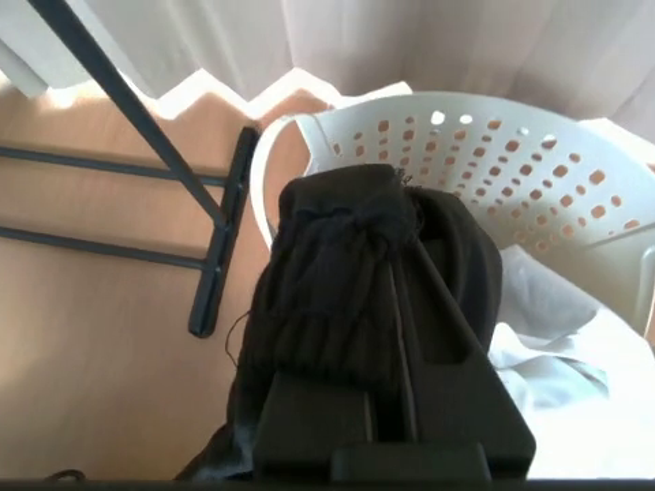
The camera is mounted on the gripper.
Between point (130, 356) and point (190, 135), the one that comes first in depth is point (130, 356).
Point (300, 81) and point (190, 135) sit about 25.3 cm from each other.
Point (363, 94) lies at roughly 84.2 cm from the camera.
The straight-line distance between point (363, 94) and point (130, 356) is 63.7 cm.
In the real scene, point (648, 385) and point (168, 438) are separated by 67.6 cm, point to point.
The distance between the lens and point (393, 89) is 82.9 cm.
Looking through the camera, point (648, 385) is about 37.2 cm away.
